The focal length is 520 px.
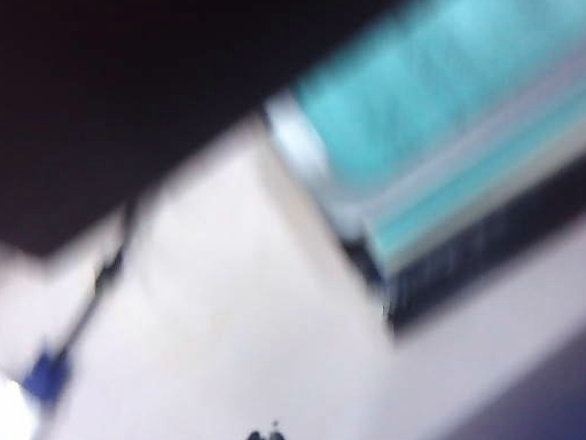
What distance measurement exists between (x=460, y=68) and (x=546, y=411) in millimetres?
224

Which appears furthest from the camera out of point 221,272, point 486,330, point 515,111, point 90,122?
point 221,272

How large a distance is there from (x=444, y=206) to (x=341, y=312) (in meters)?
0.126

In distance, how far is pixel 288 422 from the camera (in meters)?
0.368

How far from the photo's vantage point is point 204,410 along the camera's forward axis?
383 mm

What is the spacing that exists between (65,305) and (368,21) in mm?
338

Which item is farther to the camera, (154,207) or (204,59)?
(154,207)

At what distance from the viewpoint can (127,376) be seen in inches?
15.84

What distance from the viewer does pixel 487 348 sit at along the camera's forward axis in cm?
35.3

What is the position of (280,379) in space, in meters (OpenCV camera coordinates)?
(-0.009, 0.117, 0.377)

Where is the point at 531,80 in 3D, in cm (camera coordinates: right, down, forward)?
(13.6, -7.9, 29.6)

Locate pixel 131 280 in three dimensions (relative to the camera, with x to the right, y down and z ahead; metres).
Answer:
(-0.130, 0.049, 0.424)

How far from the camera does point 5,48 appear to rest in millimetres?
140

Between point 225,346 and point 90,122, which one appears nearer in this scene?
point 90,122

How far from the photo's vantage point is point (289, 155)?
1.019ft

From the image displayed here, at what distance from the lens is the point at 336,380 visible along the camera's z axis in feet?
1.210

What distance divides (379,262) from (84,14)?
21.6cm

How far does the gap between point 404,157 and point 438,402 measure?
0.568 feet

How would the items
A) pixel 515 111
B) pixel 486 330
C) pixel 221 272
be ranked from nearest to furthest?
1. pixel 515 111
2. pixel 486 330
3. pixel 221 272

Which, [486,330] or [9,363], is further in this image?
[9,363]

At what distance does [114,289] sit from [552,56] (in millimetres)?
352

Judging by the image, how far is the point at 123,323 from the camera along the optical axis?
1.362 ft

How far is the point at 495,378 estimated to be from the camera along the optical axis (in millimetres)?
347
